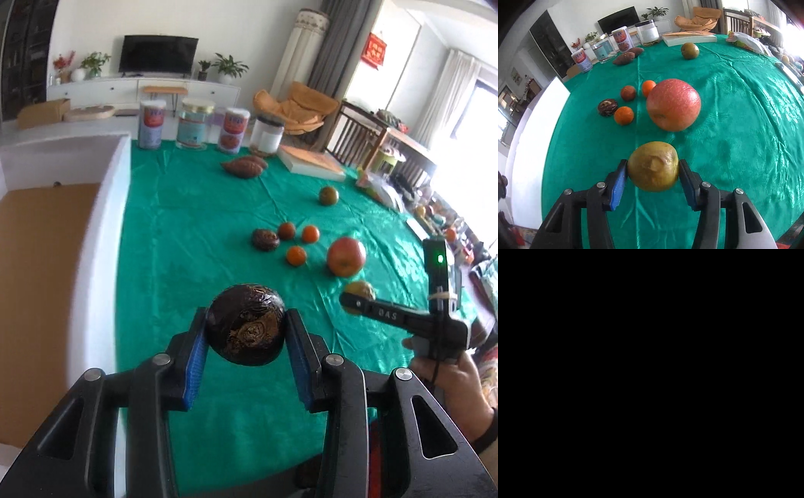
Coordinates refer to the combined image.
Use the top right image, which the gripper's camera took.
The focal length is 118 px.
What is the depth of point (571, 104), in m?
0.307
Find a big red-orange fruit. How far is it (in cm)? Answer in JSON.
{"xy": [673, 105], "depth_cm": 12.1}
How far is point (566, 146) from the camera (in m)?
0.214
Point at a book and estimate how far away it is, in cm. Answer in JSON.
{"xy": [689, 37], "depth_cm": 31.4}
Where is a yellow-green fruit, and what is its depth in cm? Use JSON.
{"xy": [654, 167], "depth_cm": 9.1}
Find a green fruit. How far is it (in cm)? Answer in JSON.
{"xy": [689, 50], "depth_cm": 23.2}
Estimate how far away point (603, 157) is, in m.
0.173
